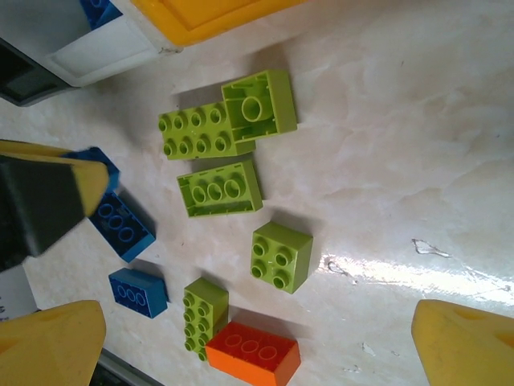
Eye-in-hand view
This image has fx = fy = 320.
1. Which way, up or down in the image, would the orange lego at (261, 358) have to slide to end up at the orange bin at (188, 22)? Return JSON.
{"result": "up"}
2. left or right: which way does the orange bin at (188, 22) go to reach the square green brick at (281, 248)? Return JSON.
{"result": "right"}
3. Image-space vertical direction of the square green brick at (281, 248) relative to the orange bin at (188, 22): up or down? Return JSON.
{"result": "down"}
